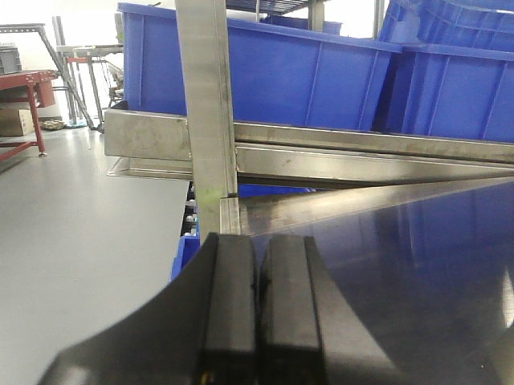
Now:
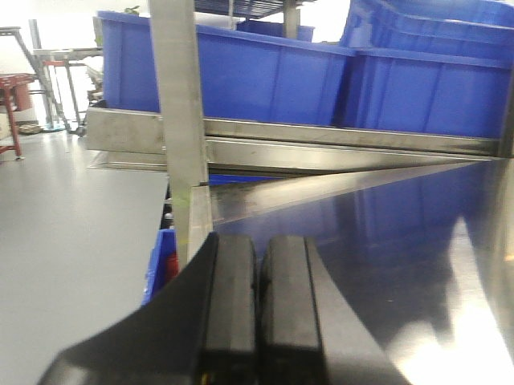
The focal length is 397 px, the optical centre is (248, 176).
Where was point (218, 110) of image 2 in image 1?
[248, 112]
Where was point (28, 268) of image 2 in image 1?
[47, 269]
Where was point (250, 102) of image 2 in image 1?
[283, 103]
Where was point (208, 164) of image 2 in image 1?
[238, 174]
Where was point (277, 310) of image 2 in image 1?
on the gripper
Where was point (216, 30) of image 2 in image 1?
[248, 24]
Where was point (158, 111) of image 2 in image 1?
[184, 113]
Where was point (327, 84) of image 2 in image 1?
[369, 84]
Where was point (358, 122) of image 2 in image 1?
[406, 127]
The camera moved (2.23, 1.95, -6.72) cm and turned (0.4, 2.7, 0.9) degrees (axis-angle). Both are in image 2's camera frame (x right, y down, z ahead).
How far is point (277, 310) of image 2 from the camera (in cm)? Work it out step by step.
Same point in image 1: it moves with the camera, so can't triangulate
Depth: about 8.1 cm
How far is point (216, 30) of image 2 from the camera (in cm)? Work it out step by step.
Same point in image 1: (248, 24)
Lens distortion: small
Corrected for the turn = (248, 24) rotated by (-0.4, -2.7, -0.9) degrees = (227, 27)
Parallax in x = 227 - 216 = 11 px
Pixels from centre = 227 - 248 = -21 px
Depth = (focal length * move right - pixels from centre * move ahead) / parallax = (397 * 2.23 - (-21) * (-6.72)) / 11 = (885.31 - 141.12) / 11 = 744.19 / 11 = 67.7 cm
